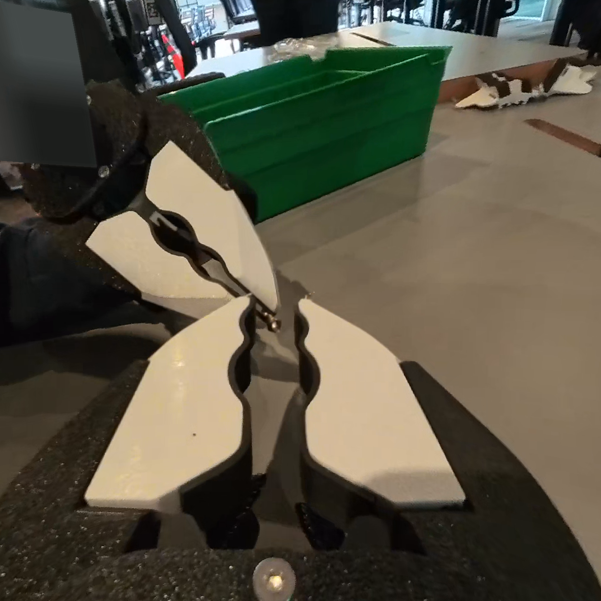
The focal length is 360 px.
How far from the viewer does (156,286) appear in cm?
15.5

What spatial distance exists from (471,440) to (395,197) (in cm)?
34.4

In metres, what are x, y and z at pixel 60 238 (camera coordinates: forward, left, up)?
(0.171, 0.117, 0.029)

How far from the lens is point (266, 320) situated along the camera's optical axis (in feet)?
0.503

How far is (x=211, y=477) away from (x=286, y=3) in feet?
5.694

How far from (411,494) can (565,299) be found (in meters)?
0.234

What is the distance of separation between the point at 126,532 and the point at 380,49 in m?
0.549

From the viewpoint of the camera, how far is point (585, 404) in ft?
0.600

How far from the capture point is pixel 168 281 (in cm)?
15.5

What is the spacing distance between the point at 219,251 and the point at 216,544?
0.125m

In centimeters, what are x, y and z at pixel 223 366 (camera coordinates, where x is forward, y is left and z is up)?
(9.0, 2.0, -1.7)

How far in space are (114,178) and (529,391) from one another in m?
0.229

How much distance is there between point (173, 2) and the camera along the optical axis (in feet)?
9.415

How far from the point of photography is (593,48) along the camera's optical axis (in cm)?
286.2

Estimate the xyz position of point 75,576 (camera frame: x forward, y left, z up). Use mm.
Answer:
(47, 33, -40)

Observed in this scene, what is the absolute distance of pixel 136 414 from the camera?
0.074 metres

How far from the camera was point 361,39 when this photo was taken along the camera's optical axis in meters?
1.186

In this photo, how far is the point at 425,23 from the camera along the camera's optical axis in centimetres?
465.9
